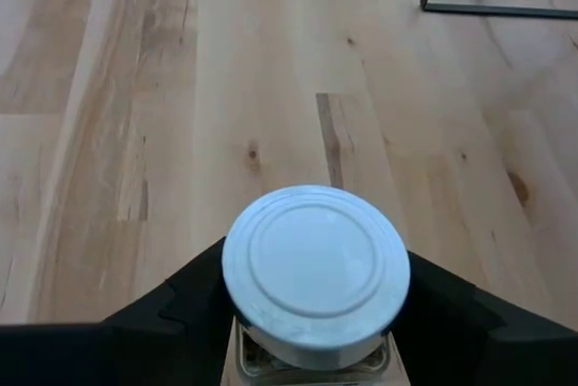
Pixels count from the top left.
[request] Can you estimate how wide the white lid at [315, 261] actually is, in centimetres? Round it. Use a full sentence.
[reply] The physical width of the white lid at [315, 261] comes out to 4cm.
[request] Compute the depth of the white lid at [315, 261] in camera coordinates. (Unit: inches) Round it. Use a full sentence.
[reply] From the viewpoint of this photo, the white lid at [315, 261] is 3in away.
